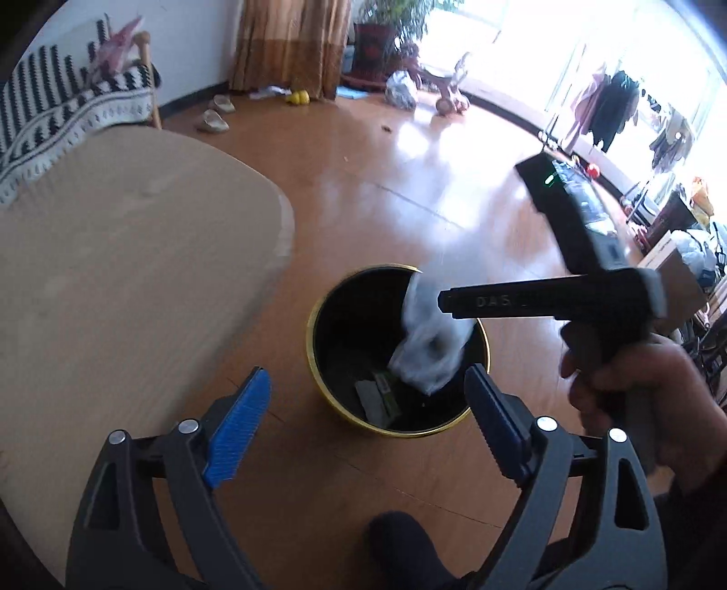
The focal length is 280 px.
farther from viewpoint the spot at pixel [502, 306] vs the spot at pixel [456, 195] = the spot at pixel [456, 195]
camera depth of the spot at pixel [313, 216] = 814 mm
the spot at pixel [210, 269] camera range = 139 mm
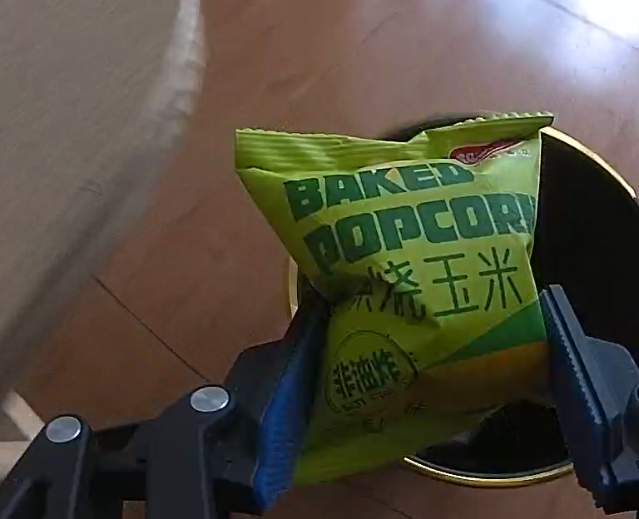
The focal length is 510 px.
farther from viewpoint the spot at pixel [598, 423] vs the spot at pixel [220, 90] = the spot at pixel [220, 90]
camera depth of the spot at pixel [541, 346] = 94 mm
the spot at pixel [569, 276] camera range = 377 mm
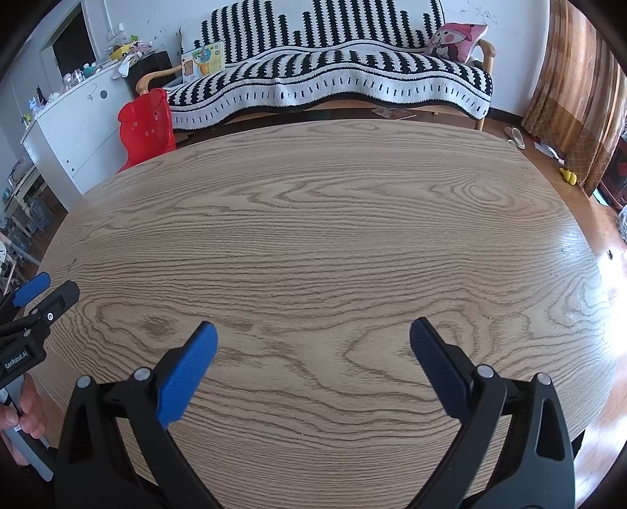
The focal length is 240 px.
farther from viewpoint the spot at pixel [374, 130] vs the spot at pixel [333, 66] = the spot at pixel [333, 66]
camera depth of the spot at pixel [495, 318] = 166 mm
the spot at pixel [434, 225] camera range = 231 mm
